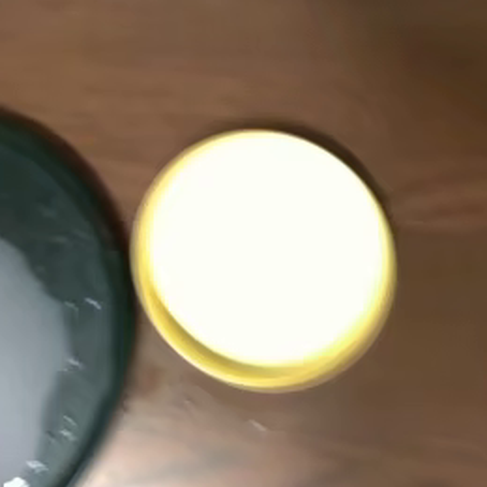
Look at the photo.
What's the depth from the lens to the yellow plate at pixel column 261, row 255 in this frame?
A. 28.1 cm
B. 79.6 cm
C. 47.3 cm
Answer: C. 47.3 cm
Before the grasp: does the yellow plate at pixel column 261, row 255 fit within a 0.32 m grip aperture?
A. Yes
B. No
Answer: A. Yes
